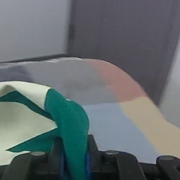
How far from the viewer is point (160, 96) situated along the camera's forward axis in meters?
1.163

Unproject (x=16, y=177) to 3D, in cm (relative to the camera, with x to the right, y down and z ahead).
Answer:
(-2.4, 2.9, 7.6)

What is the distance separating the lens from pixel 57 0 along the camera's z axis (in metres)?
1.738

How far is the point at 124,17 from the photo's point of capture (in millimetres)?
1311

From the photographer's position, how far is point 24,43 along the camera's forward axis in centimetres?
178.0

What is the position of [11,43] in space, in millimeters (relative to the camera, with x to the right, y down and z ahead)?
(-556, -334, 1733)

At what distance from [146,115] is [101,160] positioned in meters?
0.382

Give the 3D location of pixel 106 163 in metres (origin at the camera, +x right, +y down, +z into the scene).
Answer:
(0.007, 0.030, 0.101)

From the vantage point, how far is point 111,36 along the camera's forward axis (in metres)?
1.448

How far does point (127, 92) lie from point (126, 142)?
14.6 centimetres

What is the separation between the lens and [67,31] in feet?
6.222

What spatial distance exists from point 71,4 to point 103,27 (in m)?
0.425

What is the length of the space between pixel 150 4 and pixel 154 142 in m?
0.882

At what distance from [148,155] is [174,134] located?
3.51 inches

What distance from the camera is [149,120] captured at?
1.501 feet

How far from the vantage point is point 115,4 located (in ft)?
4.458

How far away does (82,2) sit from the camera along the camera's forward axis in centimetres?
165.0
